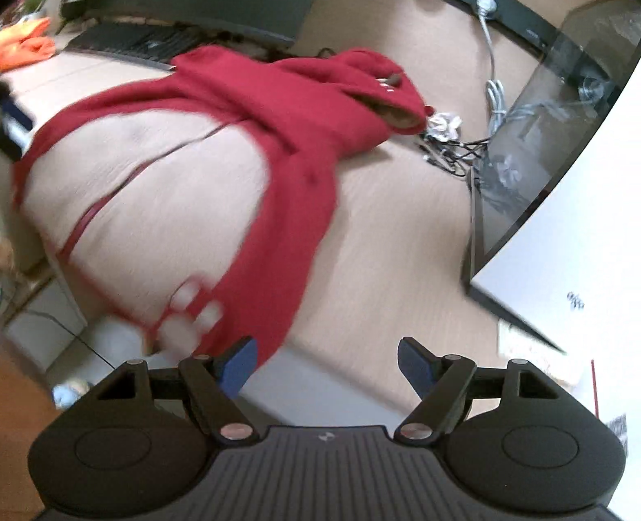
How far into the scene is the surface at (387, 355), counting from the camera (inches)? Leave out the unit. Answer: 9.2
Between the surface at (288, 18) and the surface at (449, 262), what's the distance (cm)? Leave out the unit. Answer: 41.1
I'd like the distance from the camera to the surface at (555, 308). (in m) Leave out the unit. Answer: 0.254
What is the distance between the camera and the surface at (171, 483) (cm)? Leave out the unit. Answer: 3.7
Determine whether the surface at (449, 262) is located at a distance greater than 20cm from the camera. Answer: yes
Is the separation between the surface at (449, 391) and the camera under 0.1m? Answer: yes
